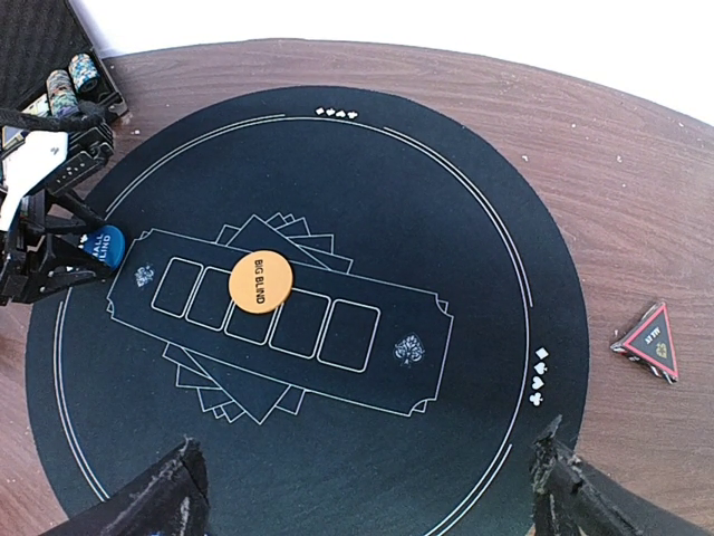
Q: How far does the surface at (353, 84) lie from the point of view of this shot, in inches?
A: 14.5 in
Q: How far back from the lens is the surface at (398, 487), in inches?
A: 8.2 in
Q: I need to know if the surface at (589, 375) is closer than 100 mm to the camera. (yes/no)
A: no
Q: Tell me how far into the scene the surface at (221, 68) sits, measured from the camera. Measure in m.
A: 0.401 m
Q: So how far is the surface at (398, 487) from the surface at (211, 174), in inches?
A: 11.6 in
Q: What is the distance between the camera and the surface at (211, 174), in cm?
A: 32.1 cm
